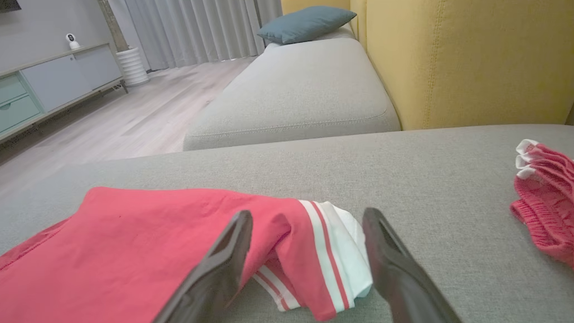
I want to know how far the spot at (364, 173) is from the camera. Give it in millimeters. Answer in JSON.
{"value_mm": 351}
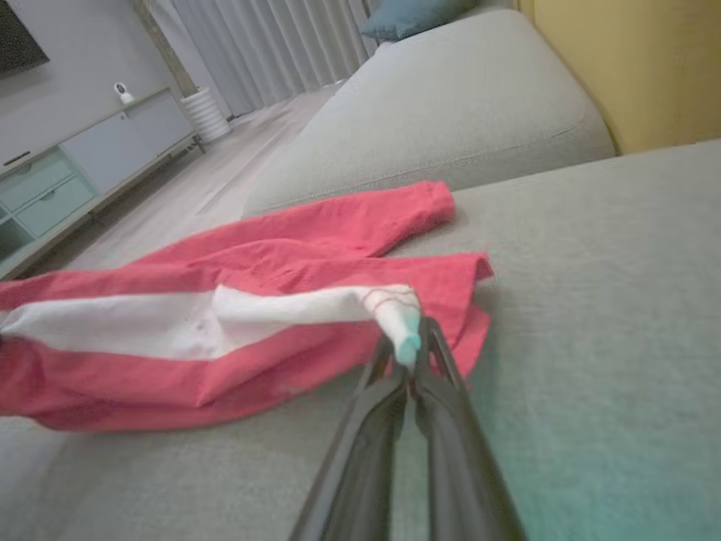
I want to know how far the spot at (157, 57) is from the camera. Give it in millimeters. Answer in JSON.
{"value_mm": 3292}
